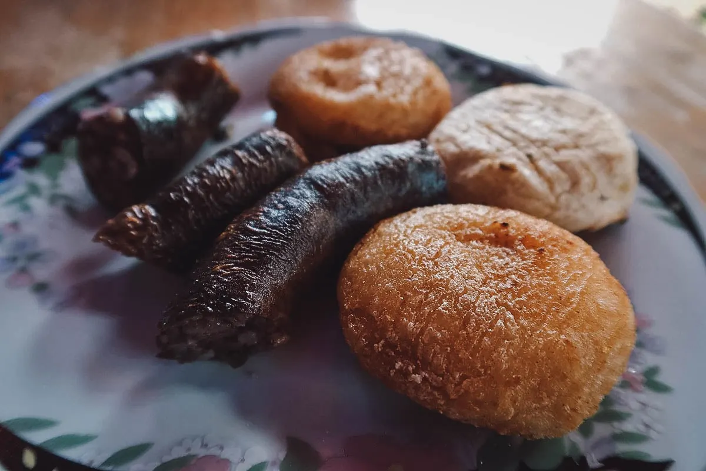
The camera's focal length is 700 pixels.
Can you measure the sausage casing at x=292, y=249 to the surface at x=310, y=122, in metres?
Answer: About 0.059 m apart.
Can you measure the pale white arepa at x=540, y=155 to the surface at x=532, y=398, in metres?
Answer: About 0.077 m apart.
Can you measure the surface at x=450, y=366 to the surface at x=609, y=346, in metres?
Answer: About 0.037 m apart.
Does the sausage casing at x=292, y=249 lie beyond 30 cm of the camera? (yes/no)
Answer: No.
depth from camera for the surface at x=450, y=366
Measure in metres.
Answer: Its depth is about 0.158 m.
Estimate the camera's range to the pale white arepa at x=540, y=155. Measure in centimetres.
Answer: Around 20.2 cm.
